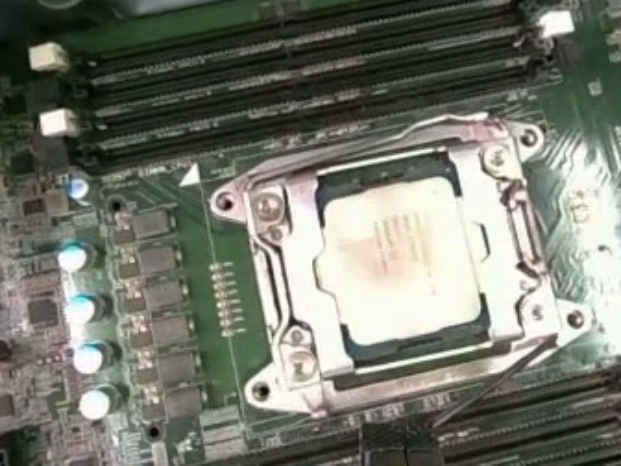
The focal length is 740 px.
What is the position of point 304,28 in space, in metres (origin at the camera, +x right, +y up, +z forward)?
(-0.002, 0.063, 0.223)

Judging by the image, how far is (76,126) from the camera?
0.689ft

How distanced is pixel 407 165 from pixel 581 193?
54mm

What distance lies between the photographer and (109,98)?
22.1 centimetres

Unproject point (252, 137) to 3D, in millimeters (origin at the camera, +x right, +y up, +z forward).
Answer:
(-17, 29, 222)

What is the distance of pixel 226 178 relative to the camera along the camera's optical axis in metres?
0.222

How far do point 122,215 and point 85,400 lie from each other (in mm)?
53

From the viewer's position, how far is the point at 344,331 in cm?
21.3

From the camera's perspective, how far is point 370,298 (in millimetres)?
210

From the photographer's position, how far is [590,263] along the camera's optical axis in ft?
0.711

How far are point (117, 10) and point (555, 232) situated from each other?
0.151 m

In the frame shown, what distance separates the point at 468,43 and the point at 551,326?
8.9 cm

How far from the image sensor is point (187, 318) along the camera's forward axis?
215mm

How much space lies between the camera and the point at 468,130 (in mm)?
218

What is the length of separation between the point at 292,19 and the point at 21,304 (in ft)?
0.382

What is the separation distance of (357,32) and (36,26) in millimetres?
98

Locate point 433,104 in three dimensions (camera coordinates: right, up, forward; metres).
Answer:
(0.038, 0.039, 0.221)

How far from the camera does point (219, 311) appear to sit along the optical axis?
0.219 m
